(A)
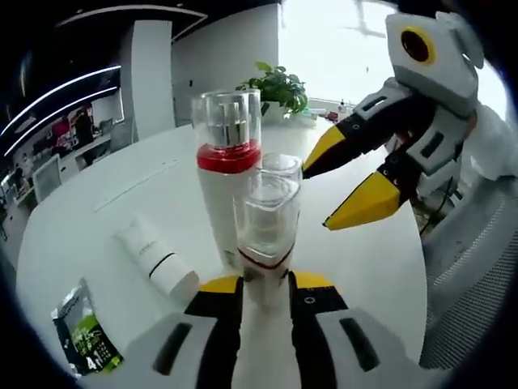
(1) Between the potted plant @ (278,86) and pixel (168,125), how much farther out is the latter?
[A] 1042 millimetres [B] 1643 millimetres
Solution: B
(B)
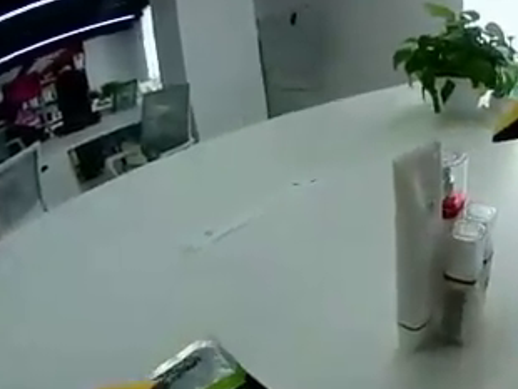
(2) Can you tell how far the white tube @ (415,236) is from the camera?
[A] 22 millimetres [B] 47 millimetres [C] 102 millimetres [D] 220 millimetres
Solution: D
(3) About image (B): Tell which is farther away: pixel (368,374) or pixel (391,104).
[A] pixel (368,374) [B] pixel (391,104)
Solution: B
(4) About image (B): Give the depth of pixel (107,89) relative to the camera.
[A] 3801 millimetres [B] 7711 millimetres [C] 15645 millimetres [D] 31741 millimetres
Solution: A
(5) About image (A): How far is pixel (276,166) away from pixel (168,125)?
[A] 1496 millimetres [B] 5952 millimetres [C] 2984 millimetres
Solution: C
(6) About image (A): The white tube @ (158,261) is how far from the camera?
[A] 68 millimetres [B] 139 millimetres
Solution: B
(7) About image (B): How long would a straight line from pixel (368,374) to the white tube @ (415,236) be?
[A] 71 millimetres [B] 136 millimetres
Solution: B
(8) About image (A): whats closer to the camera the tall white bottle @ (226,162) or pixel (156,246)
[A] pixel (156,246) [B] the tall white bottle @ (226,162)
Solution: B
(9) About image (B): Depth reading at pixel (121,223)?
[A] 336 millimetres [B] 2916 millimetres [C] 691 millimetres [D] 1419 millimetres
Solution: C
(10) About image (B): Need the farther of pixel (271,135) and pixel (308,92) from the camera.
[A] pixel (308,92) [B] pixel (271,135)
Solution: A
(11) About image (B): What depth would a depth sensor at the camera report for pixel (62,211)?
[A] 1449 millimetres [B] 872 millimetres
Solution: B
